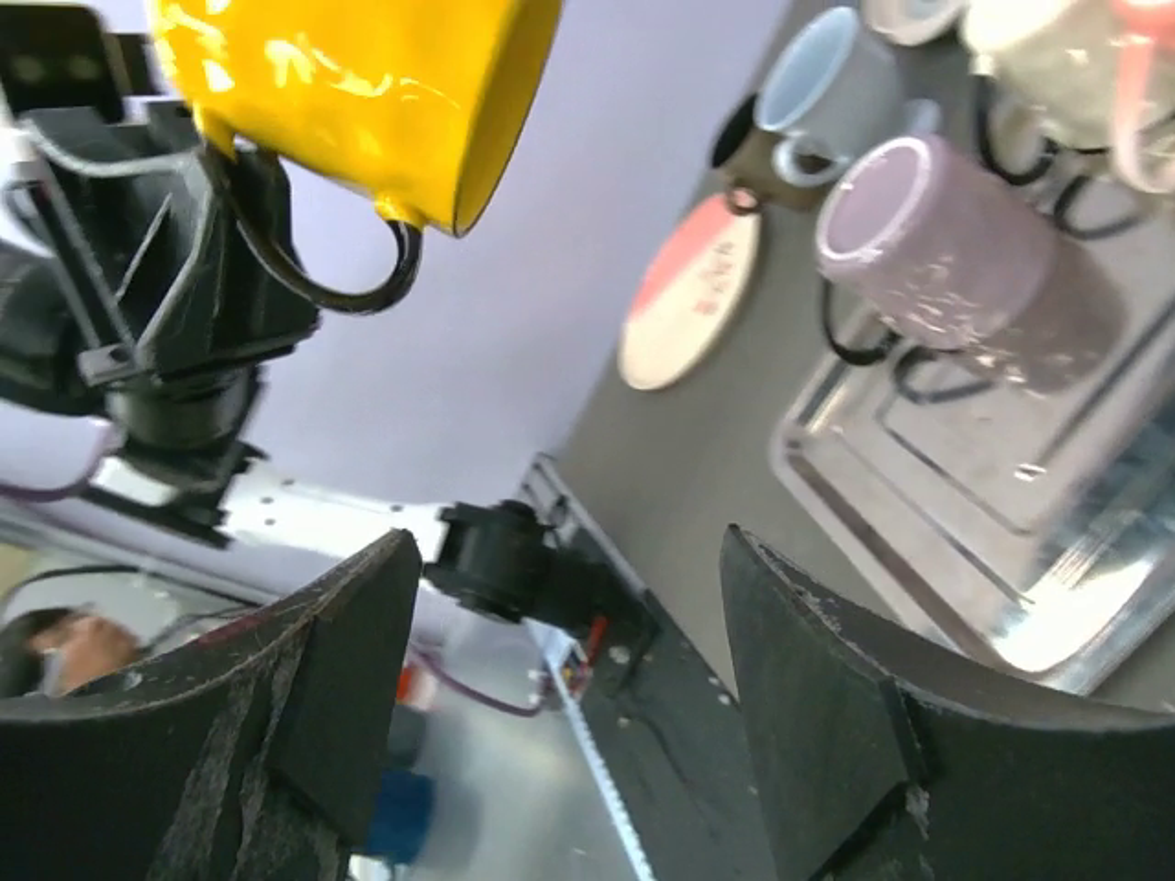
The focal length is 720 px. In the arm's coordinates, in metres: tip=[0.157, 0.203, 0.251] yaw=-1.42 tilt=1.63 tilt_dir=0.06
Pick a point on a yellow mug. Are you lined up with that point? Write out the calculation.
Yellow mug: pixel (397, 100)
Spot straight below the gripper: (1162, 789)
Offset right in the picture: about 0.021 m, ignoring height (the point only appears left of the landing spot because of the viewpoint)
Offset up in the picture: about 0.098 m
Picture right, in the arm's axes = (cos(yaw), sin(yaw)) = (cos(-1.42), sin(-1.42)) = (0.150, -0.989)
Picture up, in the arm's axes = (-sin(yaw), cos(yaw)) = (0.989, 0.150)
Move = offset right * picture right + offset up * picture up = 0.021 * (0.150, -0.989) + 0.098 * (0.989, 0.150) = (0.100, -0.006) m
Target = tip + move = (0.157, 0.203) + (0.100, -0.006) = (0.257, 0.197) m
Distance to move = sqrt(0.100^2 + (-0.006)^2) = 0.100 m
Lined up (within 0.02 m)? 0.100 >= 0.02, so no
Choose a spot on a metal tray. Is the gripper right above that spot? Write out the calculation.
Metal tray: pixel (1005, 509)
Spot straight below the gripper: (1162, 789)
Offset right in the picture: about 0.000 m
Offset up in the picture: about 0.126 m
Picture right, in the arm's axes = (cos(yaw), sin(yaw)) = (cos(-1.42), sin(-1.42)) = (0.150, -0.989)
Picture up, in the arm's axes = (-sin(yaw), cos(yaw)) = (0.989, 0.150)
Move = offset right * picture right + offset up * picture up = 0.000 * (0.150, -0.989) + 0.126 * (0.989, 0.150) = (0.125, 0.019) m
Target = tip + move = (0.157, 0.203) + (0.125, 0.019) = (0.282, 0.222) m
Distance to move = sqrt(0.125^2 + 0.019^2) = 0.126 m
Lined up (within 0.02 m)? 0.126 >= 0.02, so no
